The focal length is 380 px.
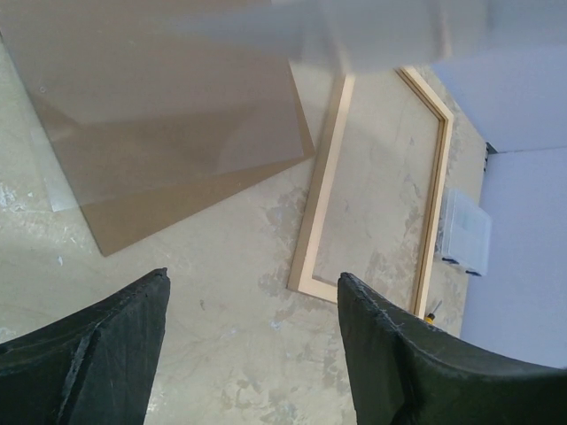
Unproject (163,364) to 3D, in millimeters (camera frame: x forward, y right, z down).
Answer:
(369, -119, 150)

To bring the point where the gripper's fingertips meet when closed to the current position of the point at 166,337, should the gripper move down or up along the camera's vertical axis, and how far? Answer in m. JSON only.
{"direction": "down", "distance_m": 0.098}

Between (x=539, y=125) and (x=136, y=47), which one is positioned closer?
(x=136, y=47)

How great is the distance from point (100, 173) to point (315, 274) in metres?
0.305

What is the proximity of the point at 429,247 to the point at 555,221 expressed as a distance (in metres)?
0.374

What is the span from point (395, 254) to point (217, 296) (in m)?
0.365

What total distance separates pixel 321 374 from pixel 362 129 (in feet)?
1.216

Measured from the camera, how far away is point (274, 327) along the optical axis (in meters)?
0.468

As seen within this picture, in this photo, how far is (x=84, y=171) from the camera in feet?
1.050

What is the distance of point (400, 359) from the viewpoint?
0.078m

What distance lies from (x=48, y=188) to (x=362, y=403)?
298 mm

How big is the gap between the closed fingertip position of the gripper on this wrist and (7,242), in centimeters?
24.3

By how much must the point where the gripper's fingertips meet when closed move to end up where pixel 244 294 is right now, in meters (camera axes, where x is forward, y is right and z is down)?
(0.290, -0.034, 0.069)

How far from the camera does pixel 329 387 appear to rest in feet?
1.759

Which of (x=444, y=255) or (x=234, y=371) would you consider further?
(x=444, y=255)

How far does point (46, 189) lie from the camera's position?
0.989ft

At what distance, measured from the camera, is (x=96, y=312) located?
0.096 m

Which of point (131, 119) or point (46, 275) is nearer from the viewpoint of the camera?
point (46, 275)

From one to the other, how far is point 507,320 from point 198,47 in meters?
0.848

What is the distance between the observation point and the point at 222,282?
0.418 m

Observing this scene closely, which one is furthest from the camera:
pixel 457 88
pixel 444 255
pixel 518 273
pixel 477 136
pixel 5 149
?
pixel 477 136

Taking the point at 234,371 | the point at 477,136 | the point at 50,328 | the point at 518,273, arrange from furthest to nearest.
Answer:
the point at 477,136
the point at 518,273
the point at 234,371
the point at 50,328

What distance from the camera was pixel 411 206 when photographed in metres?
0.699

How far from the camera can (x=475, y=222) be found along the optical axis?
2.606 feet

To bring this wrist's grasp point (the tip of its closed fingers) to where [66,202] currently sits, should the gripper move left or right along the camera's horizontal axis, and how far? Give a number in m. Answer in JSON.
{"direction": "left", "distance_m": 0.169}

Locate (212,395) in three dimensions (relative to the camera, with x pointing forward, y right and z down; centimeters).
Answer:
(40.6, -7.7, 19.8)

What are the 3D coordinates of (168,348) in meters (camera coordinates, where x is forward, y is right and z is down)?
(0.373, -0.114, 0.135)
